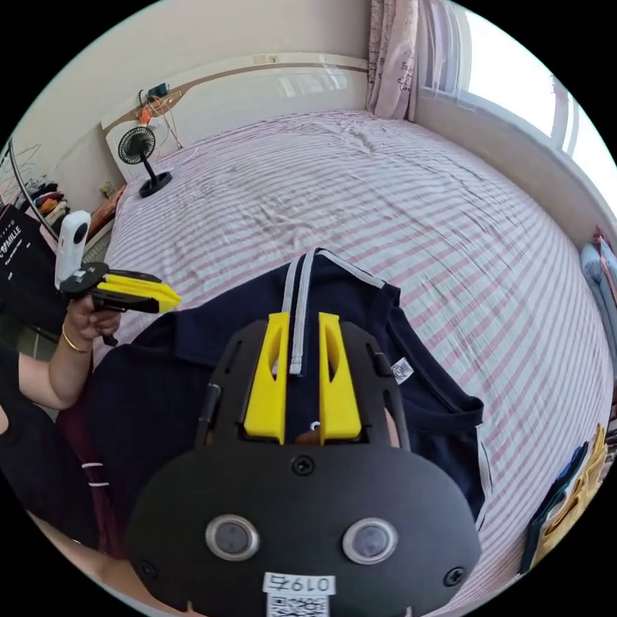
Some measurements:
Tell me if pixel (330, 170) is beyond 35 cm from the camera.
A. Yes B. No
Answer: A
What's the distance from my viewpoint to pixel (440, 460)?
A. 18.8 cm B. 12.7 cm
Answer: A
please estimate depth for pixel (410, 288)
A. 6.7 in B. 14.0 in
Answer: B
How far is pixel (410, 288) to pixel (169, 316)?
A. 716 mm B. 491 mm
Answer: B
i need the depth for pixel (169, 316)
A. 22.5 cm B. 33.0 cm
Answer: B
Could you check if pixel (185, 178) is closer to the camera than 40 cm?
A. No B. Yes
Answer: A
